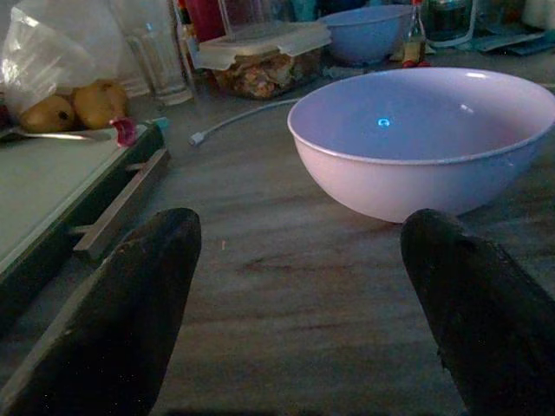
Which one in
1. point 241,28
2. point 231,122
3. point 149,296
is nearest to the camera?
point 149,296

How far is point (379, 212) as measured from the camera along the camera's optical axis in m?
0.203

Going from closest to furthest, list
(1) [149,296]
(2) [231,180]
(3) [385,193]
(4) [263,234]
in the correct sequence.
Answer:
(1) [149,296]
(3) [385,193]
(4) [263,234]
(2) [231,180]

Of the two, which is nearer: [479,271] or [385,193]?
[479,271]

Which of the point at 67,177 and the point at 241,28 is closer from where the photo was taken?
the point at 67,177

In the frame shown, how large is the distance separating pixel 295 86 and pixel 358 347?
0.421 m

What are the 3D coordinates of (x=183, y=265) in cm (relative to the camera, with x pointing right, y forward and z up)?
(-2.3, 8.4, -1.4)

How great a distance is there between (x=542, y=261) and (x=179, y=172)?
28.5 centimetres

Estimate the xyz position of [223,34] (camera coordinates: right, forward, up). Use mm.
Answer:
(-92, 564, 279)

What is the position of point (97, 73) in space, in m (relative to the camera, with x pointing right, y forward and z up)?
(-0.246, 0.471, 0.181)

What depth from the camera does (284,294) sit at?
0.643ft

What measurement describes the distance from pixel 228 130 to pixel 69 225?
0.202 metres

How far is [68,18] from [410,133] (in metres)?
0.447

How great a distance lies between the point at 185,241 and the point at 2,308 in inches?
7.40

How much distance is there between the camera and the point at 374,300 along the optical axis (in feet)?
0.596

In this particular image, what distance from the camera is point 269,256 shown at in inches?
8.77

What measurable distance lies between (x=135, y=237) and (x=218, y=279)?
0.462ft

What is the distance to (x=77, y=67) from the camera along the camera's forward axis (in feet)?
1.500

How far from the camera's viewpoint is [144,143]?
0.362 meters

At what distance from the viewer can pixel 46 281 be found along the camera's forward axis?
23.1 cm

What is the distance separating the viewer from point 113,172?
12.23 inches

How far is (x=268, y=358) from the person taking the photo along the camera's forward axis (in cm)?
16.5

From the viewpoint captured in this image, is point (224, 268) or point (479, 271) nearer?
point (479, 271)
